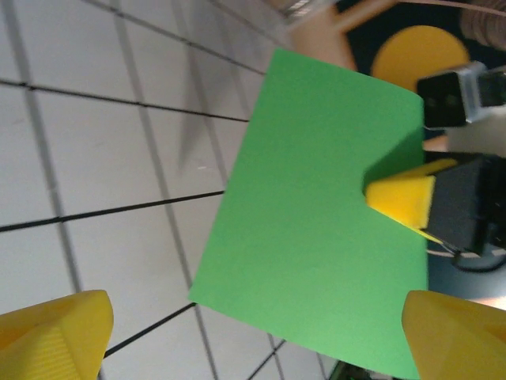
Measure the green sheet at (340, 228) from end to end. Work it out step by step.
True size ≈ 18.3 cm
Opposite edges: (300, 344), (390, 84)
Size in pixels = √((390 - 300)² + (344 - 84)²) = 275 px
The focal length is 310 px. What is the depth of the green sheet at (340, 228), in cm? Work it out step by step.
Depth = focal length × true size / size in pixels = 310 × 18.3 / 275 = 20.6 cm
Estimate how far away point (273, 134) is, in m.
0.21
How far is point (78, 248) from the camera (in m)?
0.22
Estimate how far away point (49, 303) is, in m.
0.08
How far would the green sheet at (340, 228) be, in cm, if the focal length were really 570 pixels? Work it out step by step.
Depth = focal length × true size / size in pixels = 570 × 18.3 / 275 = 37.9 cm
